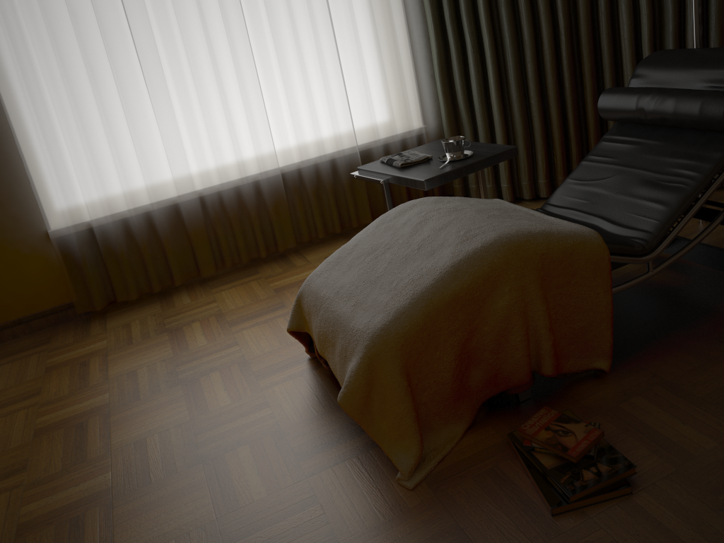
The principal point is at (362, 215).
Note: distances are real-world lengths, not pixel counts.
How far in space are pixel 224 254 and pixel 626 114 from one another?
6.75 feet

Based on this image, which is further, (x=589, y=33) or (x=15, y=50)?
(x=589, y=33)

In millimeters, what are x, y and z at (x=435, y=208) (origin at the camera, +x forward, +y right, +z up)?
(2078, 243, 21)

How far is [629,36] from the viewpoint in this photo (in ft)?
10.1

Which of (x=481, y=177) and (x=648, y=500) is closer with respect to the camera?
(x=648, y=500)

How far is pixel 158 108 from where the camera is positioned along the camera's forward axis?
3018mm

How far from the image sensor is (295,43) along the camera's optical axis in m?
3.21

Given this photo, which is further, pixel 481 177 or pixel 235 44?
pixel 235 44

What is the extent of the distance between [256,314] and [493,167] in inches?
62.3

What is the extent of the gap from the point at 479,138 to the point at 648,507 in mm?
2361

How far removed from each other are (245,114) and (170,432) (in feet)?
5.48

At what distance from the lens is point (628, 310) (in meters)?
2.21

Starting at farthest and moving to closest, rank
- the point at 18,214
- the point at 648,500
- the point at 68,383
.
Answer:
the point at 18,214 → the point at 68,383 → the point at 648,500

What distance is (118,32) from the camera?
9.55ft

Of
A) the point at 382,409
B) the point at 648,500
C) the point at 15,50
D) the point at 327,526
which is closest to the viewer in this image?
the point at 648,500

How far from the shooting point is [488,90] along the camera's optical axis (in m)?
3.44

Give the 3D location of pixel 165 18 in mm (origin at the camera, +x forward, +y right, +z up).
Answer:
(2959, -933, 935)

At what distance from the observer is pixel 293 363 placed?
233cm

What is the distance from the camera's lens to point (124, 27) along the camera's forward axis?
2.93 meters

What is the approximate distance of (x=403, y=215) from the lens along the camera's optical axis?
2118 millimetres

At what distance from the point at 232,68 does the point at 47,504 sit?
81.8 inches

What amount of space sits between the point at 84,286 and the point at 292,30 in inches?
64.9

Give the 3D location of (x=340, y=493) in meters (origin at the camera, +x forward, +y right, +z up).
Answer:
(1.64, -0.06, -0.73)
